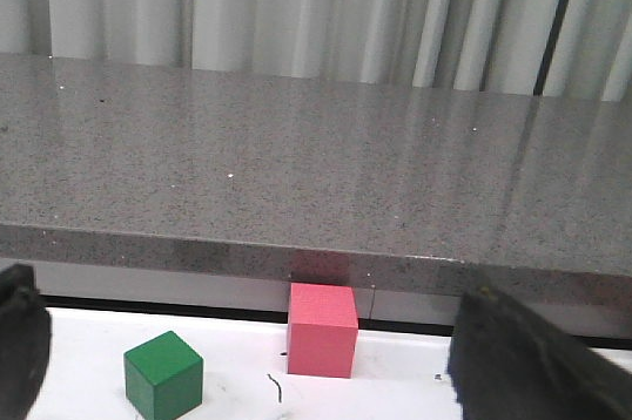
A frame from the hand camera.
A cursor meant for the green cube located at (162, 368) was placed on the pink cube located at (322, 331) by mistake. Which direction, as seen in this photo, corrects it: left or right?
[A] left
[B] right
=> A
If the green cube located at (162, 368) were packed so it is in the same image column as the pink cube located at (322, 331), would that mean pushing it right?
[A] yes
[B] no
=> A
